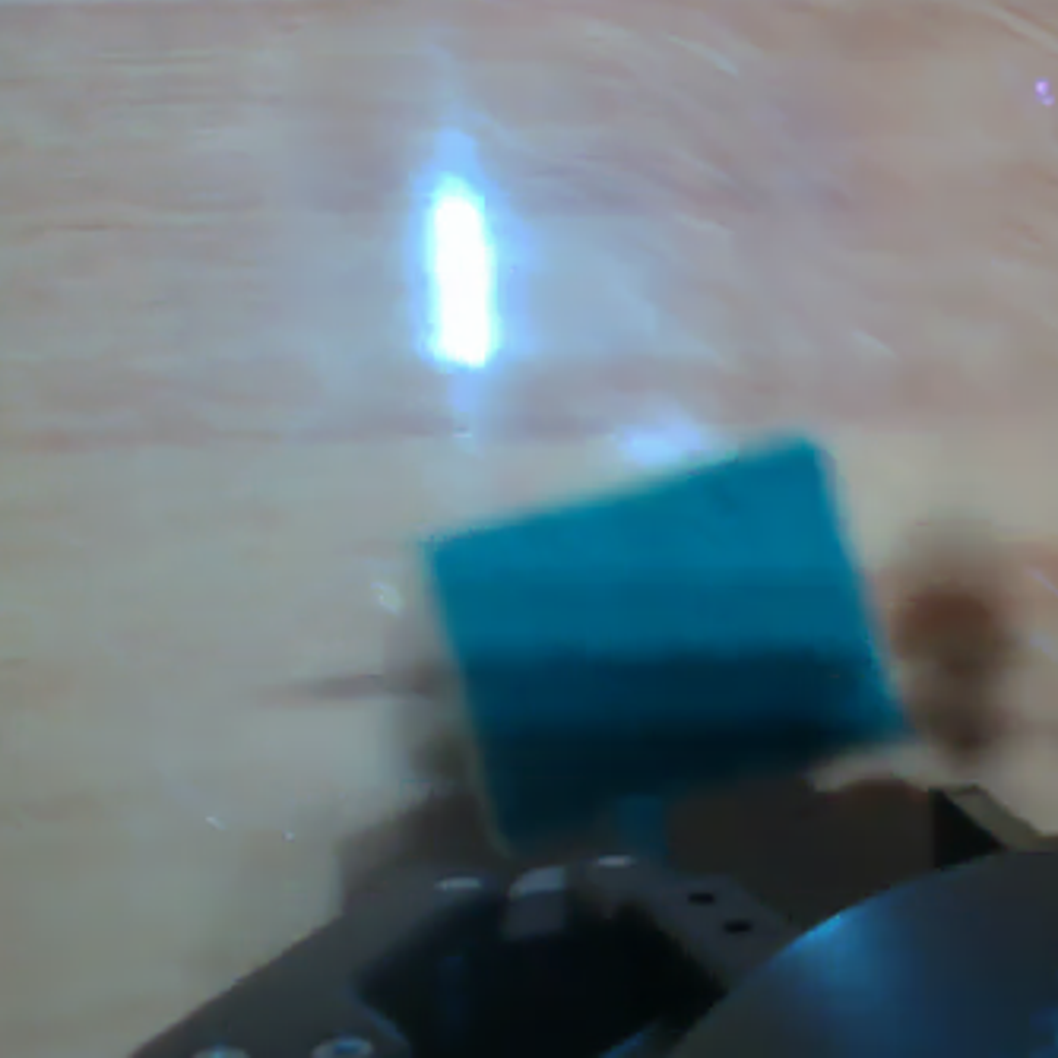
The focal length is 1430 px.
Prompt: Does a 4 centimetres opening suffice to grasp the sponge located at [650, 609] across its width? Reply YES or NO.
Response: NO

